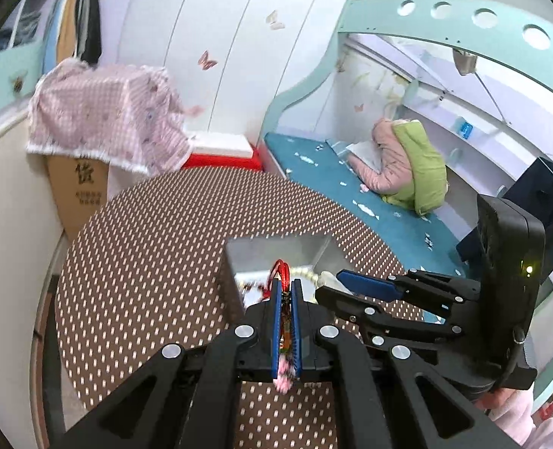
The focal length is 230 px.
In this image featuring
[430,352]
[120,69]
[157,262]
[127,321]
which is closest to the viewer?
[430,352]

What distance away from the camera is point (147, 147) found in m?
1.060

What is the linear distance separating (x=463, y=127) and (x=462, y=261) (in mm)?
948

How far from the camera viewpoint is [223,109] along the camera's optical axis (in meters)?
1.425

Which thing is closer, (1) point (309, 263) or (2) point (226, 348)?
(2) point (226, 348)

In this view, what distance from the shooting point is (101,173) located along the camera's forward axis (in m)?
0.755

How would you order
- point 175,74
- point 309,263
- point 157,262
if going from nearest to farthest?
point 157,262 → point 309,263 → point 175,74

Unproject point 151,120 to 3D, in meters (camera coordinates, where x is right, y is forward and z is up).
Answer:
(-0.649, 0.986, 0.533)

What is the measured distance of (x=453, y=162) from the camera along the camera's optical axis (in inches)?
49.78

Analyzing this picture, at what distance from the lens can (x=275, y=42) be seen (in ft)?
3.861

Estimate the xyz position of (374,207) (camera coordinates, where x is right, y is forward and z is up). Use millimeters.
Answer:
(547, 1224, 97)

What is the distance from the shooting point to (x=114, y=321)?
191 millimetres

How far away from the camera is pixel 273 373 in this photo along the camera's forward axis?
0.062 m

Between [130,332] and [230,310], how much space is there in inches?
4.56

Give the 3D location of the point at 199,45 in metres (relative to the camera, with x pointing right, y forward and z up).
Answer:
(-0.487, 1.066, 1.105)

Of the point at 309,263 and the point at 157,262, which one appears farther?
the point at 309,263

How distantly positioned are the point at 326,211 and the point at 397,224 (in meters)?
0.868

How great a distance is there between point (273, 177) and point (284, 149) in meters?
0.998

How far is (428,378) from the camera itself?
45 millimetres

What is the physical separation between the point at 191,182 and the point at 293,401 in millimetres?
397

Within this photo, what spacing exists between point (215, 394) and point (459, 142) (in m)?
1.878

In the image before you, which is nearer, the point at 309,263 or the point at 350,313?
the point at 350,313

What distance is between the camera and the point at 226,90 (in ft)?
4.384
